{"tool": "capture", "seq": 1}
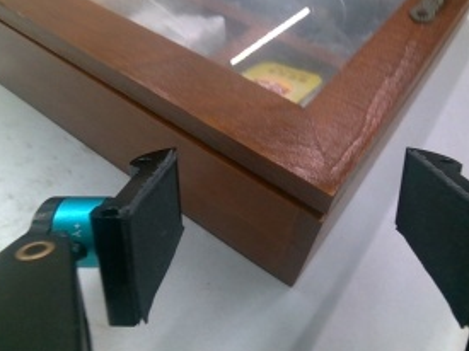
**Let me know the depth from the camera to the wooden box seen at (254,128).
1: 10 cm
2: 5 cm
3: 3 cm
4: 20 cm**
1

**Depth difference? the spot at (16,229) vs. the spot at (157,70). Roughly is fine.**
3 cm.

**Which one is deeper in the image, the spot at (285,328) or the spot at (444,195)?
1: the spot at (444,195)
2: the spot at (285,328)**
2

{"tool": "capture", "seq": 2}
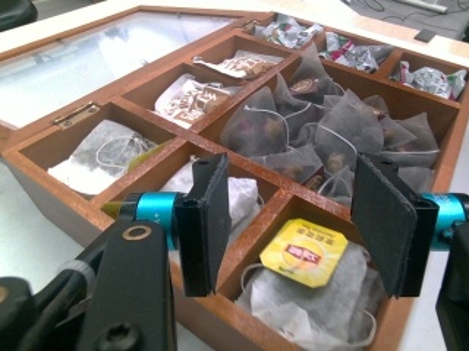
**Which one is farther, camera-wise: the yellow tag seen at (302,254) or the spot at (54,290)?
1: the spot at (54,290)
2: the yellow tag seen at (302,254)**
2

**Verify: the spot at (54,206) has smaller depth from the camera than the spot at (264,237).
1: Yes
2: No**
2

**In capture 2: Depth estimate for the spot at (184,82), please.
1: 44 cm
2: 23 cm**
2

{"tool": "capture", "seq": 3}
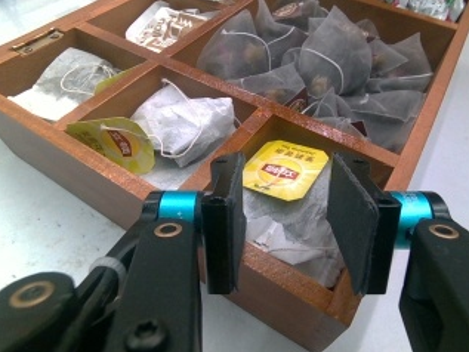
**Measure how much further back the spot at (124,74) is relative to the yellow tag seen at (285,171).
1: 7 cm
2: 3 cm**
2

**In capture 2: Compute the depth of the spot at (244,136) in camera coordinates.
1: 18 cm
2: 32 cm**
1

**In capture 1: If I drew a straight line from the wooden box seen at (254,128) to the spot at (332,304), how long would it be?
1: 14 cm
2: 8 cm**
2

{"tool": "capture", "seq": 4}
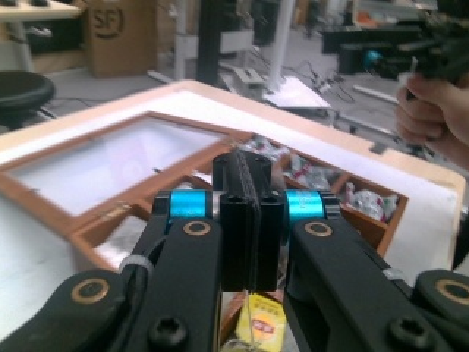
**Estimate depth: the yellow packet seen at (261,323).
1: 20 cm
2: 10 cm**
1

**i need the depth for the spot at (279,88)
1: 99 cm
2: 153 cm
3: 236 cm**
3

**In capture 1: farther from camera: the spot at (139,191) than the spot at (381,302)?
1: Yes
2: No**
2

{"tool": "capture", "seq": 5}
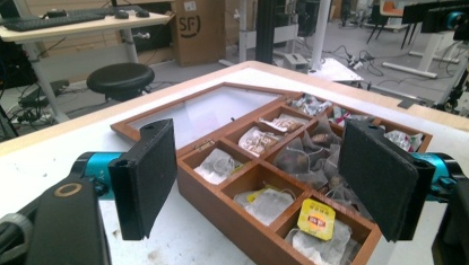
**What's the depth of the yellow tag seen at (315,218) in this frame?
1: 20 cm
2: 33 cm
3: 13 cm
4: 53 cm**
1

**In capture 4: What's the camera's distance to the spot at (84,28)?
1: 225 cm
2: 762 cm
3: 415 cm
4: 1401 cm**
1

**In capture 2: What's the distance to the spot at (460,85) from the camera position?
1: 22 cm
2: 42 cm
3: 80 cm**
1

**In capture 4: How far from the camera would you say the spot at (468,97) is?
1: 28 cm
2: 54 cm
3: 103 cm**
1

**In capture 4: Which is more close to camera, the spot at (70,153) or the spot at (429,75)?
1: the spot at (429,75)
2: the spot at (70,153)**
1

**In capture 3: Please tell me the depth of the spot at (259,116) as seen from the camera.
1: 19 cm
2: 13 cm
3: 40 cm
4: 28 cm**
2

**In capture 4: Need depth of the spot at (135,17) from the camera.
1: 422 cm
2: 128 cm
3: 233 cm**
3

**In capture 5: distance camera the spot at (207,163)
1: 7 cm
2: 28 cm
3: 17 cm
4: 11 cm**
2

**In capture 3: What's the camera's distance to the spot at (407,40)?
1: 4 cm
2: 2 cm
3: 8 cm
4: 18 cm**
4

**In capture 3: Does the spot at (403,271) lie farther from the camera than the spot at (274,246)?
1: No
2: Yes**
2

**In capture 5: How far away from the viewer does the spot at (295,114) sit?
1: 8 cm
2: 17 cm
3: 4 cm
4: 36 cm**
4

